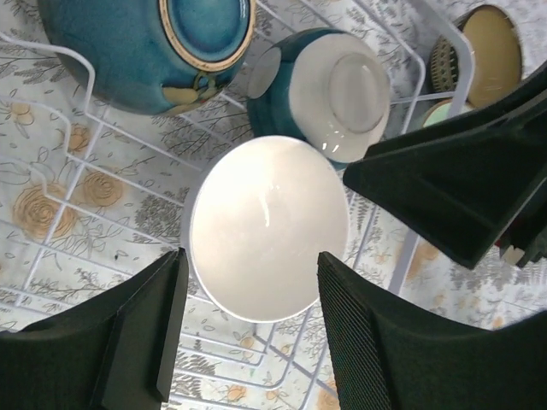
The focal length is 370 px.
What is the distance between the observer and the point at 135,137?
0.246 metres

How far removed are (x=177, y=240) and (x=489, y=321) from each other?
455 millimetres

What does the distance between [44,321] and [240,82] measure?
0.889 ft

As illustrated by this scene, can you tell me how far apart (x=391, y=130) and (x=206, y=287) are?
0.934 ft

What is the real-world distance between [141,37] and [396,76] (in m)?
0.310

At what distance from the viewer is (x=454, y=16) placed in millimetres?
444

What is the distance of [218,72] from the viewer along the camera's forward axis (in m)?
0.197

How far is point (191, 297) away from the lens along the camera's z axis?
0.301 meters

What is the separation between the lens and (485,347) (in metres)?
0.043

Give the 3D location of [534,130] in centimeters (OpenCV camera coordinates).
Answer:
(10.5, -3.0, 15.2)

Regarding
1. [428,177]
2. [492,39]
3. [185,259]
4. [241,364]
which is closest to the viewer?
[185,259]

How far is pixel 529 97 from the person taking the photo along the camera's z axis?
193 mm

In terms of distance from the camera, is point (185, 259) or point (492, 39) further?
point (492, 39)

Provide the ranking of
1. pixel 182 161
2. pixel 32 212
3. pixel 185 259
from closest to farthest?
pixel 185 259 → pixel 32 212 → pixel 182 161

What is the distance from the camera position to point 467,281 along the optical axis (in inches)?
19.12

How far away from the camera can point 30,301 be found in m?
0.244

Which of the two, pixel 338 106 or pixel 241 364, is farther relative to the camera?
pixel 241 364

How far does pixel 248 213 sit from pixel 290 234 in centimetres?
3.5

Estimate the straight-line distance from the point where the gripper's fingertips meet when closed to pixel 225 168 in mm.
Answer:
78

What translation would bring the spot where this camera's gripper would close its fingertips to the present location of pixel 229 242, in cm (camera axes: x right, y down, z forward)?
(-1.8, 0.2, 7.6)

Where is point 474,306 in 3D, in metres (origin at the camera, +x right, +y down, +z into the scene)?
(0.267, 0.135, 0.497)

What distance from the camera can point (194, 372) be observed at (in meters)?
0.306

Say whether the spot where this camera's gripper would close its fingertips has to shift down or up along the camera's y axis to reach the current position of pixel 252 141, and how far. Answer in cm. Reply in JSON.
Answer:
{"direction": "up", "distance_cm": 5.8}

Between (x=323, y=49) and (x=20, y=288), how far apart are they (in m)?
0.264

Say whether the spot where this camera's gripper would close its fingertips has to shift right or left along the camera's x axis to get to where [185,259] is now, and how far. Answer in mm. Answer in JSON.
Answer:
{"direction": "left", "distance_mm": 25}

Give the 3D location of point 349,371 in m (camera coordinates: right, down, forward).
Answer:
(0.020, 0.045, 0.098)

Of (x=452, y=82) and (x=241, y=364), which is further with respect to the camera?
(x=452, y=82)
